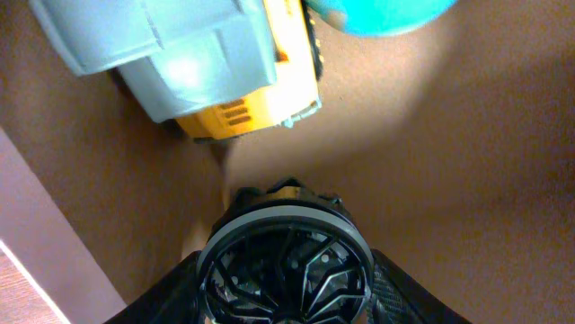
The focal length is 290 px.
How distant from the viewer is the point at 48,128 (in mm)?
64

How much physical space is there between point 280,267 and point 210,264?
1.8 cm

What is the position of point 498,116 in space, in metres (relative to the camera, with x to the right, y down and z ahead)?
(0.098, -0.022, 0.136)

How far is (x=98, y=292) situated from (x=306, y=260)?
0.051m

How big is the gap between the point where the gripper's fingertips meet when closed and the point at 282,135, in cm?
7.1

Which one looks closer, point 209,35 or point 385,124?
point 209,35

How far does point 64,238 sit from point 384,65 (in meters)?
0.130

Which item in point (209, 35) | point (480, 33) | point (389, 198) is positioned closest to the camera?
point (209, 35)

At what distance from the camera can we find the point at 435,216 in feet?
0.513

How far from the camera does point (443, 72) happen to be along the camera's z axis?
5.15 inches

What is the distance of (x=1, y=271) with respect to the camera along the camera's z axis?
20.8 centimetres

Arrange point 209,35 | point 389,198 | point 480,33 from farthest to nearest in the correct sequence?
point 389,198 > point 480,33 > point 209,35

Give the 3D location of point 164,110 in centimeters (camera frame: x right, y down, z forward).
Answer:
(-3.3, -1.4, 7.6)

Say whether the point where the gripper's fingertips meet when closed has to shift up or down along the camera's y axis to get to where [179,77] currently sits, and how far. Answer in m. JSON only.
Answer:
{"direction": "up", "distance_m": 0.054}

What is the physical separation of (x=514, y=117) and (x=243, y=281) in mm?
141

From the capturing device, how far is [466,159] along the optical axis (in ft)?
0.475

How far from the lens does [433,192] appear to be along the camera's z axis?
15.2 cm

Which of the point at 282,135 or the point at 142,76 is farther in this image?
the point at 282,135

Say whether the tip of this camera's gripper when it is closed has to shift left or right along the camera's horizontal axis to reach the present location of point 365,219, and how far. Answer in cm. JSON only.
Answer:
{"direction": "right", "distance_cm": 4.3}

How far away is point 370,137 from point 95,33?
0.387 ft

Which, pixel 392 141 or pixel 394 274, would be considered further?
pixel 392 141

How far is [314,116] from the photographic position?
5.63 inches

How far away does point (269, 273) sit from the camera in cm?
7.8

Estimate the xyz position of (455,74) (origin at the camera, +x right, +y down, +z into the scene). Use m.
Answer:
(0.075, -0.040, 0.131)

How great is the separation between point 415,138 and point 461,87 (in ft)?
0.098

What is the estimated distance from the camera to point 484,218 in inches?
5.95

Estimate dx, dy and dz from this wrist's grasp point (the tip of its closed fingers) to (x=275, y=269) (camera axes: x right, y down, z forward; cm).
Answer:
(-0.3, -0.6, -1.9)
